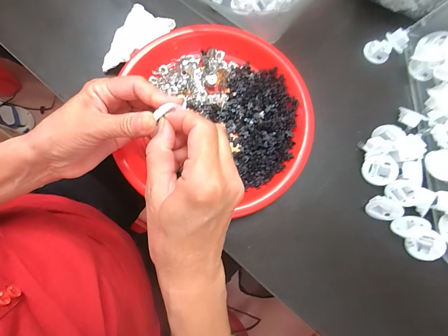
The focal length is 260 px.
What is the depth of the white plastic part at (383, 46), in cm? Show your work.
Opposite edges: (364, 58), (409, 37)
Actual size ≈ 6.6 cm
Size in pixels = √((409 − 364)² + (58 − 37)²) = 50 px
Depth = focal length × actual size / size in pixels = 260 × 6.6 / 50 = 34.3 cm
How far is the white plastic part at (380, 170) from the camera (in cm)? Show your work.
Opposite edges: (361, 170), (399, 170)
Actual size ≈ 4.5 cm
Size in pixels = 399 − 361 = 38 px
Depth = focal length × actual size / size in pixels = 260 × 4.5 / 38 = 30.8 cm
